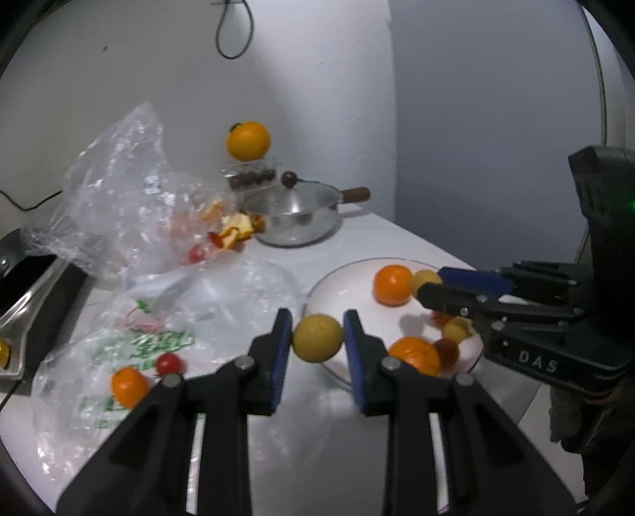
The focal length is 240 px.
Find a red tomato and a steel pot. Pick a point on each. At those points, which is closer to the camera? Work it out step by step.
Red tomato: at (168, 362), depth ≈ 17.6 cm
Steel pot: at (298, 210), depth ≈ 36.1 cm
Compare the depths: 17.6 < 36.1
Answer: red tomato
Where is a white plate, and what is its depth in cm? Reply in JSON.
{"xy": [345, 289], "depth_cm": 26.4}
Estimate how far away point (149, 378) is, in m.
0.179
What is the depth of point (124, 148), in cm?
23.2
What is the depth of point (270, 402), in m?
0.066
